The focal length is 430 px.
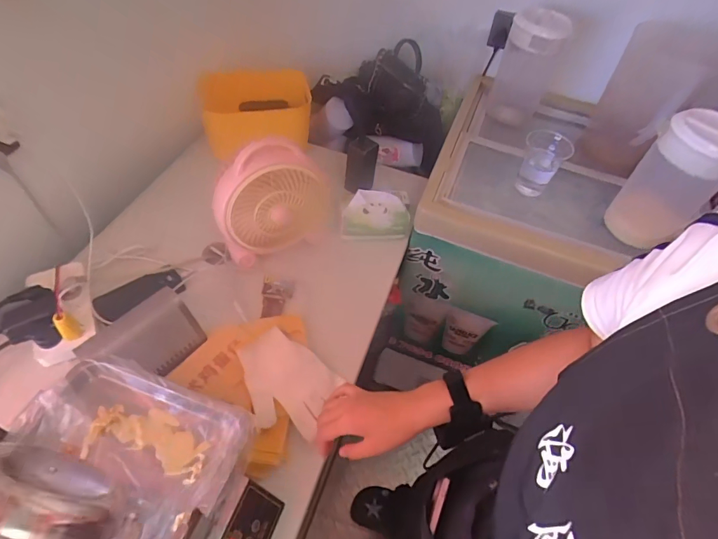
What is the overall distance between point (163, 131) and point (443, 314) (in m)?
0.783

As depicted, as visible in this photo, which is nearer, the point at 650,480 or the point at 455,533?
the point at 650,480

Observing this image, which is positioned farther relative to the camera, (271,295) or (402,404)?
(271,295)

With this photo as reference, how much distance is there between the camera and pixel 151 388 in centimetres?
58.1

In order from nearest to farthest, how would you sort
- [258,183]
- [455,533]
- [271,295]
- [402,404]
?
1. [455,533]
2. [402,404]
3. [258,183]
4. [271,295]

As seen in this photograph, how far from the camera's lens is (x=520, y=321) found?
3.212ft

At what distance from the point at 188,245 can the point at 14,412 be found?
61.4 cm

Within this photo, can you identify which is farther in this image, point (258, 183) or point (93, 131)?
point (93, 131)

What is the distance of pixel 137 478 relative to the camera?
0.522 meters

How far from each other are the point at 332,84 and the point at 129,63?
0.477 meters

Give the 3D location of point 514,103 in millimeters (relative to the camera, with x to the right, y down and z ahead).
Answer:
(398, -424, 1108)

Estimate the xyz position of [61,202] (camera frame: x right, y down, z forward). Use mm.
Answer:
(-554, -125, 805)

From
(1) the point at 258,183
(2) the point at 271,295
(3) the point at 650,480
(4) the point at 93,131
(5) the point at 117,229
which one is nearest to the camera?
(3) the point at 650,480

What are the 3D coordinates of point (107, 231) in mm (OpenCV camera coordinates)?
(-631, -95, 1084)

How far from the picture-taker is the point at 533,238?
83.5cm

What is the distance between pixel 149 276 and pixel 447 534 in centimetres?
65.0

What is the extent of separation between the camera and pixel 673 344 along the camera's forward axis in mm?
251

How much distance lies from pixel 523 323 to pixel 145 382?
77.4 cm

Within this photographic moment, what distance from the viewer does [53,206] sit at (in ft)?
2.623

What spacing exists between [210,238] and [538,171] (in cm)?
87.4

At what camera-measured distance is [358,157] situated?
93.1 centimetres

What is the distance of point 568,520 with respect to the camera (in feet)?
0.839

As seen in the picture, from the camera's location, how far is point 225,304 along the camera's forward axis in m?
0.787
